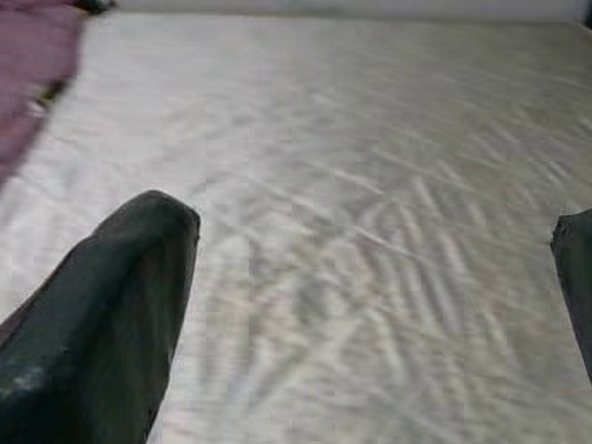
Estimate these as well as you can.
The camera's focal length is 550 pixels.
Camera-to-spot at 397,145 range?
approx. 851 millimeters

By how much does the camera's distance to the spot at 194,178 exceed its distance to the spot at 380,263?
approx. 125 millimeters

What distance is the spot at 272,98 from the camera at?
approx. 958 millimeters

please estimate depth for the spot at 377,203
approx. 723 millimeters

What's the camera depth reading for the spot at 43,66?
approx. 947 millimeters

